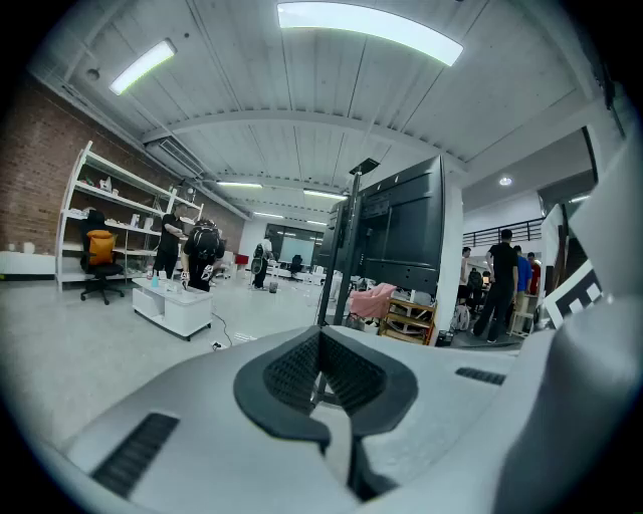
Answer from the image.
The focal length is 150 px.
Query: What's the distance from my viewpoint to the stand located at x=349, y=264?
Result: Approximately 88.0 centimeters
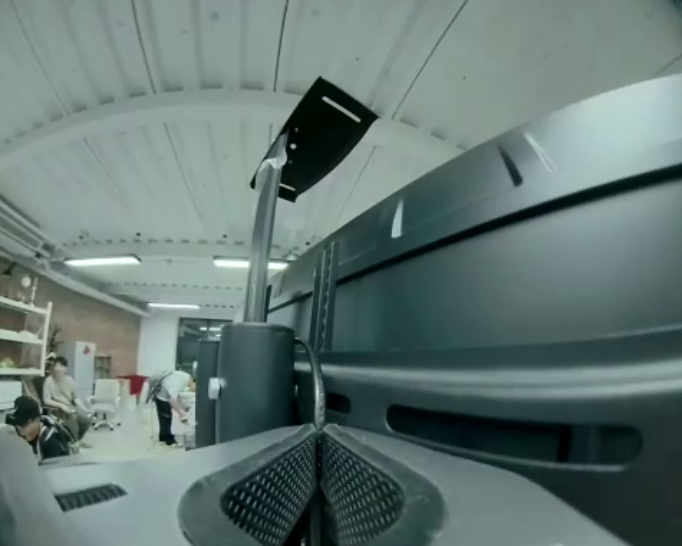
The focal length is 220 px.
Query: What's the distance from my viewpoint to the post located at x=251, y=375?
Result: Approximately 10.2 centimeters
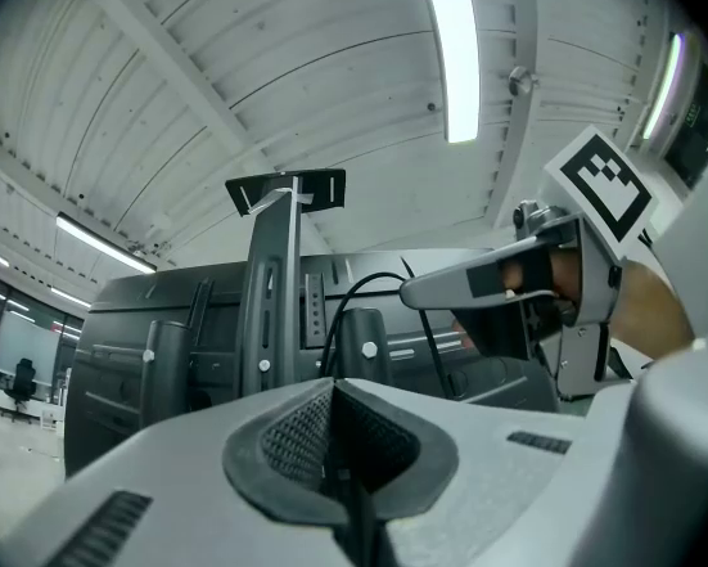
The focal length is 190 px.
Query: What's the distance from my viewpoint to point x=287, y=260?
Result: Approximately 24.8 centimeters
